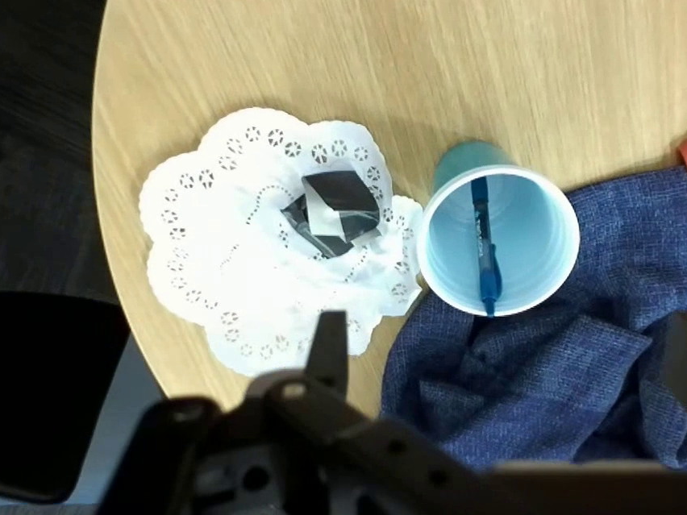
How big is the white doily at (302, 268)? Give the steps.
Real span ≈ 20.2 cm
Opposite edges: (204, 136), (363, 350)
Span in the image = sqrt((363 - 204)^2 + (350 - 136)^2) = 267 px
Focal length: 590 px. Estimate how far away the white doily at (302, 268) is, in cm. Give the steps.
Depth = focal length * real span / span in the image = 590 * 20.2 / 267 = 44.6 cm
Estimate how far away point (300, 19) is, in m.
0.40
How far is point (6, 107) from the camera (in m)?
1.14
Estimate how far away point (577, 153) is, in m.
0.46
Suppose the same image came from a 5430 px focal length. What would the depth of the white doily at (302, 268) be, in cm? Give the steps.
Depth = focal length * real span / span in the image = 5430 * 20.2 / 267 = 410.8 cm
